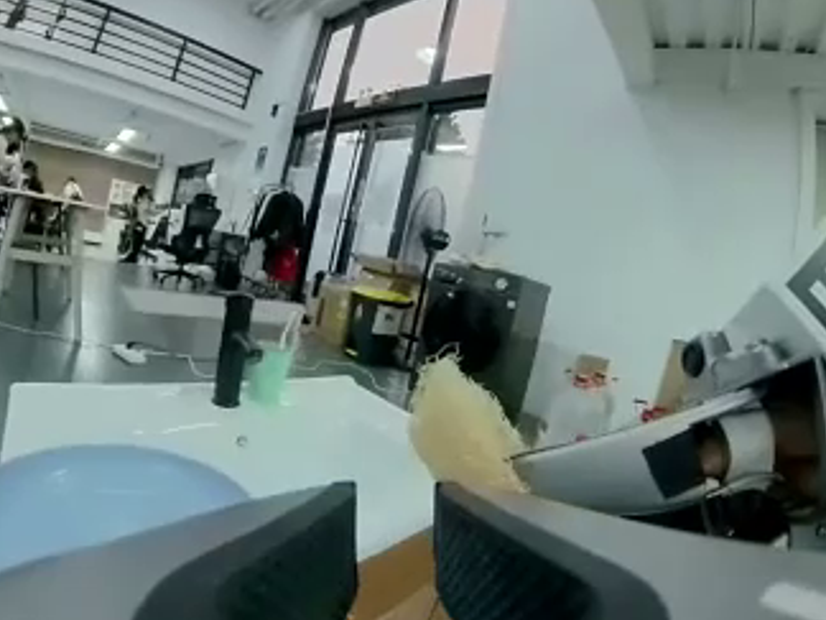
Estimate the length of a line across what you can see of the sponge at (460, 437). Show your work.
Physical size ≈ 3.9 cm
Opposite edges: (422, 463), (500, 411)
Apparent size = √((500 - 422)² + (463 - 411)²) = 94 px
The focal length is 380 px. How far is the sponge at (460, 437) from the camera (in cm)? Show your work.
Depth = focal length × physical size / apparent size = 380 × 3.9 / 94 = 15.8 cm
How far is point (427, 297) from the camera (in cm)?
235.0
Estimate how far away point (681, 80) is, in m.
1.931
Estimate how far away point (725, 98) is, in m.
1.761
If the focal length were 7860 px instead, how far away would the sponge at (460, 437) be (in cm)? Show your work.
Depth = focal length × physical size / apparent size = 7860 × 3.9 / 94 = 326.1 cm
